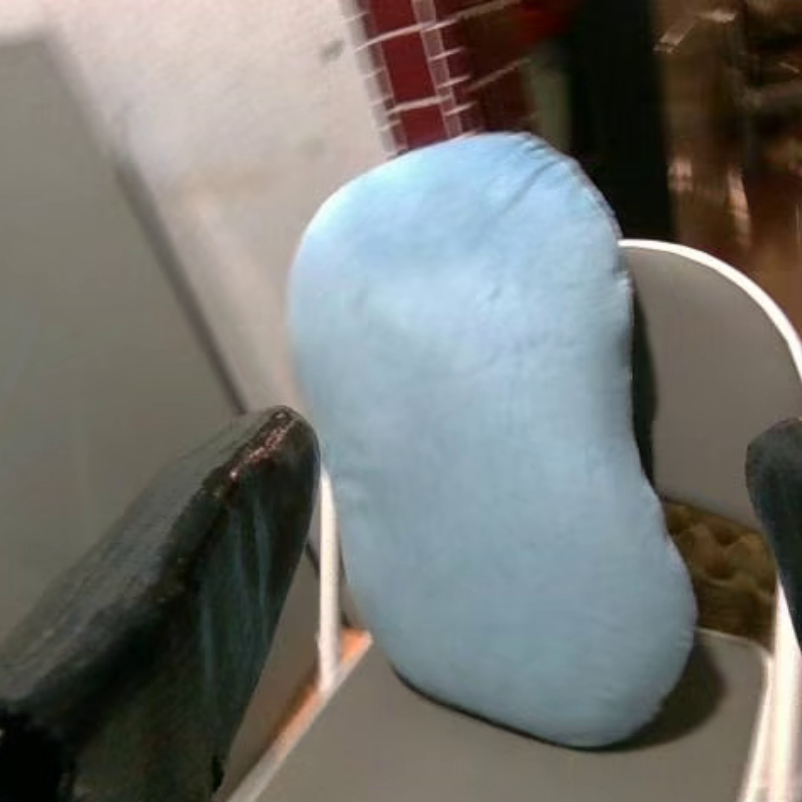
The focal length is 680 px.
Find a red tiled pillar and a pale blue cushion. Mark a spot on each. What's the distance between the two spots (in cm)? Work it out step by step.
Red tiled pillar: pixel (434, 60), depth ≈ 51.7 cm
Pale blue cushion: pixel (487, 424), depth ≈ 47.9 cm
Offset across the image ≈ 27.8 cm
Depth offset = 51.7 − 47.9 = 3.8 cm
Straight-line distance = √(offset across the image² + depth offset²) = √(27.8² + 3.8²) = 28.1 cm
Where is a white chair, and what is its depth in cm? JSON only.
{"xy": [723, 365], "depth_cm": 47.3}
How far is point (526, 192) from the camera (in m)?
0.457
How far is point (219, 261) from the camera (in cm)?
77.2
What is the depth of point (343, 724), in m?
0.607
